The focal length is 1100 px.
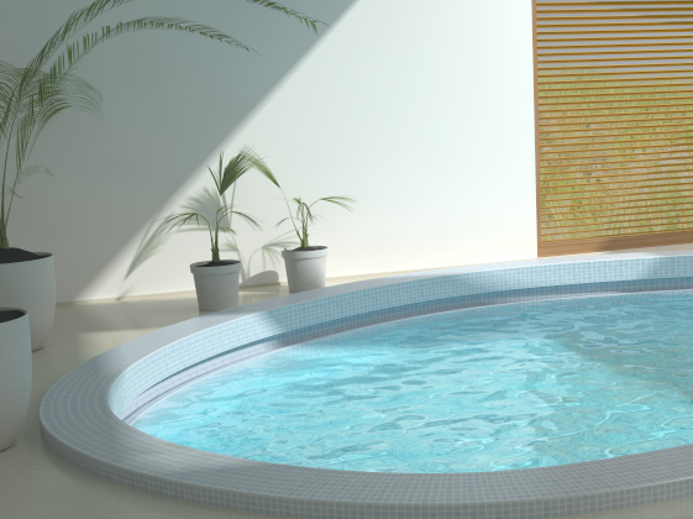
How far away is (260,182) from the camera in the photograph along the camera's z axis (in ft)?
32.6

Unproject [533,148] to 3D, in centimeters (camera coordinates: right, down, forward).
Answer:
(181, -107, 1061)

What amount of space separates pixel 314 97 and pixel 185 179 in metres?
1.37

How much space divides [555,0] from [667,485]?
14.8m

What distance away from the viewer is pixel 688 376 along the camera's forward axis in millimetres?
6997

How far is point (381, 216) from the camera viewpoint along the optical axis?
10.3m

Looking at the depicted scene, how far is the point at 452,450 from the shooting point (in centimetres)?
576

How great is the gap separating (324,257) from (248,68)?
180 cm

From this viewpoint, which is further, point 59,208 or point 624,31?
point 624,31

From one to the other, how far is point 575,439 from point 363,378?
197 cm

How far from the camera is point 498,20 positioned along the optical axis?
1037cm

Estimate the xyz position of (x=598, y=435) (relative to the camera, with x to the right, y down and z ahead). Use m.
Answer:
(1.37, 0.96, 5.86)

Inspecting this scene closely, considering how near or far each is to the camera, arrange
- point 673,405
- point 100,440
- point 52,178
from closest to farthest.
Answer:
point 100,440
point 673,405
point 52,178

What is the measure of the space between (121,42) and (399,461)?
5.28 meters

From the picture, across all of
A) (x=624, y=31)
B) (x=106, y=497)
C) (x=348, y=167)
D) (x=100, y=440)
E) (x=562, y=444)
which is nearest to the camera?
(x=106, y=497)

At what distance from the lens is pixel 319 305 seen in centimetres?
879

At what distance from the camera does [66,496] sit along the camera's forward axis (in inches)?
183

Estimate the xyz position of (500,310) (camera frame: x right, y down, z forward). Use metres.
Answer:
(1.37, 0.45, 9.61)

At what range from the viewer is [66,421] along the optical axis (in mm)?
5523

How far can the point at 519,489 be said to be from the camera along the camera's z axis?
4.15 metres

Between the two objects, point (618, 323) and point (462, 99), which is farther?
point (462, 99)

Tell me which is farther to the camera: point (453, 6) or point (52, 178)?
point (453, 6)

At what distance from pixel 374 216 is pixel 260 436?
171 inches
